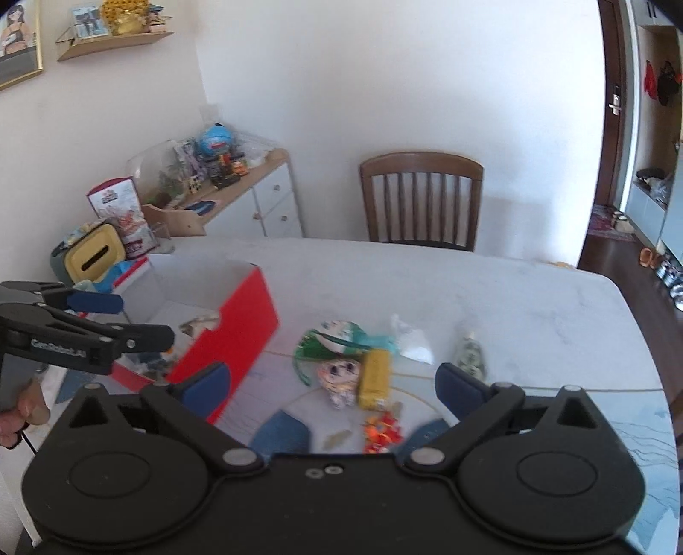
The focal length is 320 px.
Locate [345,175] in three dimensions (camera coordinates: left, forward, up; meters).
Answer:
(-0.041, 1.237, 0.474)

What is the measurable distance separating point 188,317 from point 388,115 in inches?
38.35

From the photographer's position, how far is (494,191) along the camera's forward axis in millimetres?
1089

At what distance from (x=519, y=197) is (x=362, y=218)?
0.673 metres

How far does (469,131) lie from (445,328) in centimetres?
89.9

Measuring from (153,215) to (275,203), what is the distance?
50.2 centimetres

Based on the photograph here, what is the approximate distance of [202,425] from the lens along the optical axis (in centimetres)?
6.5

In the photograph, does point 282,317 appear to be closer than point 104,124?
Yes

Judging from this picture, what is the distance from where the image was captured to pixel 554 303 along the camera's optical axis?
1.409ft

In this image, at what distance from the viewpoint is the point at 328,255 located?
24.65 inches

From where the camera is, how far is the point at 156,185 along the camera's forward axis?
0.899 meters

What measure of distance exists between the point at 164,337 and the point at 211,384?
0.368 ft

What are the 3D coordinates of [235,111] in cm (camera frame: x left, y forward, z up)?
(42.8, 116.5, 77.5)

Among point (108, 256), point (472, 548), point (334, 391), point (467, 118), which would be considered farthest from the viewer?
point (467, 118)

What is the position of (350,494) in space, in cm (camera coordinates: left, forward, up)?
(-0.3, 4.9, -3.6)

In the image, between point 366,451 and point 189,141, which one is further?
point 189,141

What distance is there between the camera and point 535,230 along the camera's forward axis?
1.122 metres

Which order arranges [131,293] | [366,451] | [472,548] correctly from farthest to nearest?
[131,293], [366,451], [472,548]

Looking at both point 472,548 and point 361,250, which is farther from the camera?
point 361,250

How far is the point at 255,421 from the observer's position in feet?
1.174

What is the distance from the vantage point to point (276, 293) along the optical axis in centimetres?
55.2

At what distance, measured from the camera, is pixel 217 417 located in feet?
1.186

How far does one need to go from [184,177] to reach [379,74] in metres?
0.789
